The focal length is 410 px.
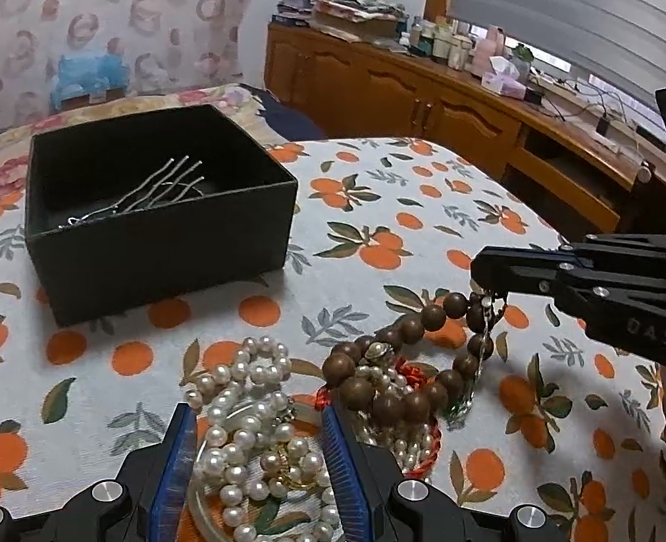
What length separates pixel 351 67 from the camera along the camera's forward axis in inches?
64.02

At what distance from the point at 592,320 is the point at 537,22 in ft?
5.891

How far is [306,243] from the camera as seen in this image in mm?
252

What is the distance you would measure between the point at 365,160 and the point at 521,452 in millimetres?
281

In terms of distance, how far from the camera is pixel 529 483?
157 mm

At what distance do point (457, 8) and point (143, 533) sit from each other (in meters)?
2.147

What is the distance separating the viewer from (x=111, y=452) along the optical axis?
0.415 ft

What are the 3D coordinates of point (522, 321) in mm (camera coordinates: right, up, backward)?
(126, -30, -244)

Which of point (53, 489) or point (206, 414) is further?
point (206, 414)

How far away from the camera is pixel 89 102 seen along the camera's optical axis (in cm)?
145.6

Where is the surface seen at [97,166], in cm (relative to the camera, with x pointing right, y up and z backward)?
(-15.4, 7.5, -23.2)

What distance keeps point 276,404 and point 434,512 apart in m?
0.087

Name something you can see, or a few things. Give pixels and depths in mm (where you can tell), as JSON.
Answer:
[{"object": "brown wooden bead string", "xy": [387, 406]}, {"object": "thin chain necklace", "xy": [485, 346]}, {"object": "wooden sideboard", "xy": [459, 95], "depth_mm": 1284}, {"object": "white pearl necklace", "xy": [261, 444]}, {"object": "black box", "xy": [156, 207], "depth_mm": 156}]

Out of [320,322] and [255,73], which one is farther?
[255,73]

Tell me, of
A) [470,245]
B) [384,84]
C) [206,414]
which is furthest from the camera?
[384,84]

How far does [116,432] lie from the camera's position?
0.134m

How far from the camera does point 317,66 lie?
70.46 inches

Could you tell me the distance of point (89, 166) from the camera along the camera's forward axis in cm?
22.9
